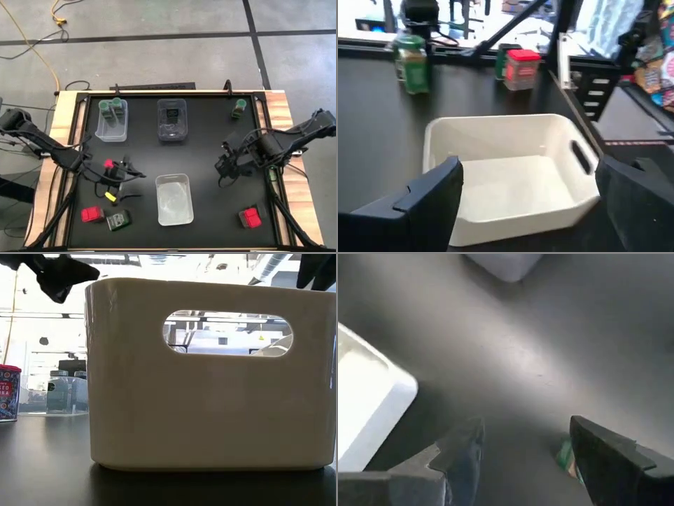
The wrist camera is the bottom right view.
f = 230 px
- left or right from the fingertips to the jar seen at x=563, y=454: right
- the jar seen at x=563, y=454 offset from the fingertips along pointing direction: 15 cm
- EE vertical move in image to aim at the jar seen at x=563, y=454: down
